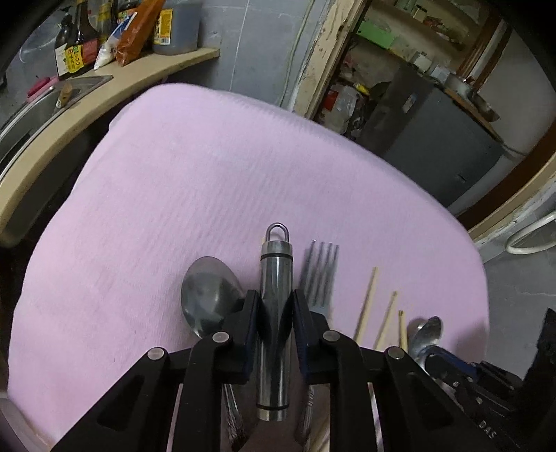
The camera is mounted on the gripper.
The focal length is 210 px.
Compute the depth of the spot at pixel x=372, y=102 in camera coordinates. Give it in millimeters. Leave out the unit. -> 1063
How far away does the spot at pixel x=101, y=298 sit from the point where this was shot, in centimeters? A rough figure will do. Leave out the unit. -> 10
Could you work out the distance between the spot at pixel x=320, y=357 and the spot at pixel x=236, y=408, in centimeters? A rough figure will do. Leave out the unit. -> 8
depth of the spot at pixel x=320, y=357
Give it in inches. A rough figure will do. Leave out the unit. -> 3
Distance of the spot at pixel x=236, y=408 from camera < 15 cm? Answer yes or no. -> yes
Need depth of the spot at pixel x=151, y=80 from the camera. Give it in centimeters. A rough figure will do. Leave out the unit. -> 24
